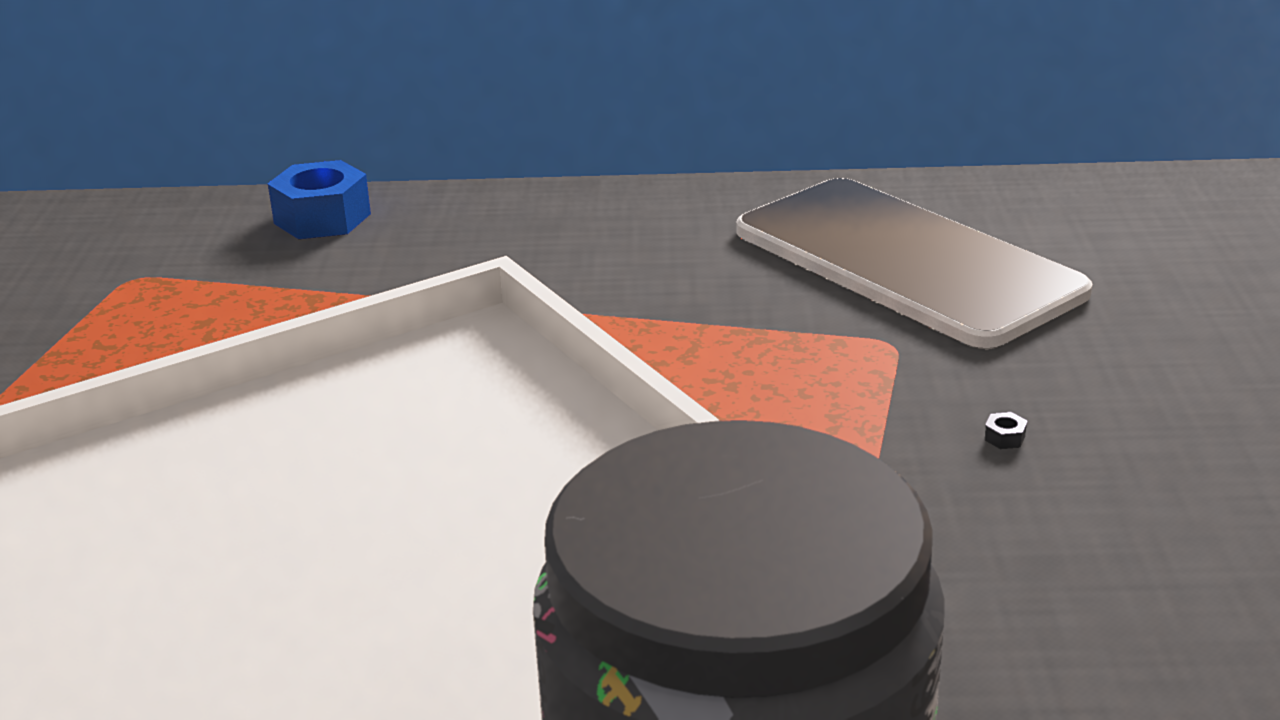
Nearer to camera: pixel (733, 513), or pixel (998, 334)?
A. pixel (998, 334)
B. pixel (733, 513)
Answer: B
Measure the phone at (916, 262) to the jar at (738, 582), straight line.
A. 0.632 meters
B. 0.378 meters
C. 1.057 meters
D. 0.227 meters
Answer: B
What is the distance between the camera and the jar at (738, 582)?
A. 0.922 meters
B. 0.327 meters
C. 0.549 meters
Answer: B
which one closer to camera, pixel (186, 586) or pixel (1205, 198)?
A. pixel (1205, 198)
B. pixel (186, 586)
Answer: B
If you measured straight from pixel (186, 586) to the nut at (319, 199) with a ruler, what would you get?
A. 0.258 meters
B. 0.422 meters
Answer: A
